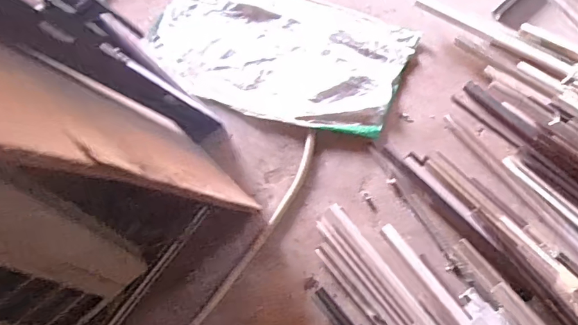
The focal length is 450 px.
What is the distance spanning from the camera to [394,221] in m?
1.130

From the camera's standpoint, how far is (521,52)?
124.6cm

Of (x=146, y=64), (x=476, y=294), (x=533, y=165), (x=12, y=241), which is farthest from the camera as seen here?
(x=146, y=64)

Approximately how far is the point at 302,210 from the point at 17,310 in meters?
0.621

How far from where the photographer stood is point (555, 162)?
1136mm

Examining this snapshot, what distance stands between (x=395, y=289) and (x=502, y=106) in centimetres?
59.1

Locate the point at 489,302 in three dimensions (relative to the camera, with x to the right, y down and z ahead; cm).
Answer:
(45.7, 31.8, 99.3)

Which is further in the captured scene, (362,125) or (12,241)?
(362,125)

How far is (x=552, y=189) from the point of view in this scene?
1.124m

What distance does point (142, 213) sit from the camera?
1080 mm

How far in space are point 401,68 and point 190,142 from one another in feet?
2.071

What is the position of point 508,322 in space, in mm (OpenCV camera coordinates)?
(455, 330, 899)

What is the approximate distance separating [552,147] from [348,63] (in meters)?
0.597

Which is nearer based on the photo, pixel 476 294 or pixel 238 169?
pixel 476 294

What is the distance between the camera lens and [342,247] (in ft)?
3.565

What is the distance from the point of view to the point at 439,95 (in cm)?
126.8

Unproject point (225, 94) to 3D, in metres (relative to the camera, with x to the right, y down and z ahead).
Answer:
(-0.176, -0.192, 1.304)

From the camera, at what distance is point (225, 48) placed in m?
1.387

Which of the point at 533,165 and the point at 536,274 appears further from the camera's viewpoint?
the point at 533,165

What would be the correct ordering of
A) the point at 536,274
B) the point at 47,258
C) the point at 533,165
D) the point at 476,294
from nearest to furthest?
the point at 47,258, the point at 536,274, the point at 476,294, the point at 533,165

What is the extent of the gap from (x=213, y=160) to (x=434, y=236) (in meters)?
0.599

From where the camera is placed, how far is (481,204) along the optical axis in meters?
0.998

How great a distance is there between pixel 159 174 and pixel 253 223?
462 mm
